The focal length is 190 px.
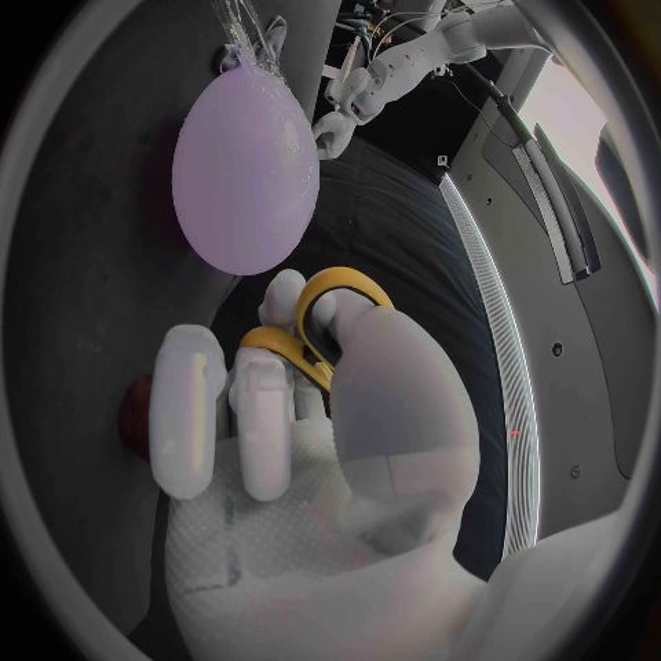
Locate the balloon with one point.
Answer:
(245, 165)

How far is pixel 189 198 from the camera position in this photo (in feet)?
0.38

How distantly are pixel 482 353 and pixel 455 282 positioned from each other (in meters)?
0.48

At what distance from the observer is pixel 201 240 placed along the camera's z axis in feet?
0.47

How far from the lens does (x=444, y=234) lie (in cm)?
149.0

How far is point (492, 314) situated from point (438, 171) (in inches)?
75.49

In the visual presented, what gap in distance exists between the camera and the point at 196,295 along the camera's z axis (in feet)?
0.83

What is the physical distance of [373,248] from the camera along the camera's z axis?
3.488ft

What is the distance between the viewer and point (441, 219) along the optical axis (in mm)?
1620

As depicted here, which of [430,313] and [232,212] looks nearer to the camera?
[232,212]

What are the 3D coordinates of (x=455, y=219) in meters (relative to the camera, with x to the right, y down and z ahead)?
(1.534, -1.040, 1.731)

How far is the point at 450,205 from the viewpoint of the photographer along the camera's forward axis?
182.7cm

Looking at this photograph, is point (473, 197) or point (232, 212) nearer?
point (232, 212)

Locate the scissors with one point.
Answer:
[325, 321]

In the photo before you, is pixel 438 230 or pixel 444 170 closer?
pixel 438 230

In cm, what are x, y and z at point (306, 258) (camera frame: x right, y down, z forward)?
(-9.1, -28.1, 88.3)

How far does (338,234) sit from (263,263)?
935 millimetres

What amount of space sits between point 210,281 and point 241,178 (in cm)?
22.0

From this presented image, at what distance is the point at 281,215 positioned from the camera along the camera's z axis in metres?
0.15
